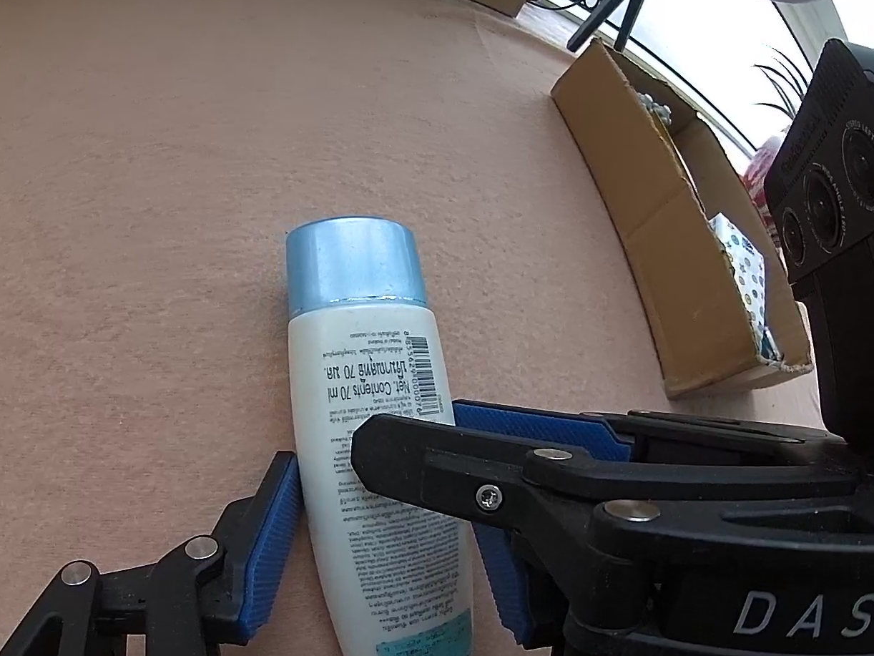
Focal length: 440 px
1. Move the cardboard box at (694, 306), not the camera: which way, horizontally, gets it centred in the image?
left
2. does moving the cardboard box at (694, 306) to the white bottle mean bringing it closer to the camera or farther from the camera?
closer
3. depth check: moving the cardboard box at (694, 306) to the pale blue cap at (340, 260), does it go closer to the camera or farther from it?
closer
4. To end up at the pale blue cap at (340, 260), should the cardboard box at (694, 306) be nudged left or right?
left
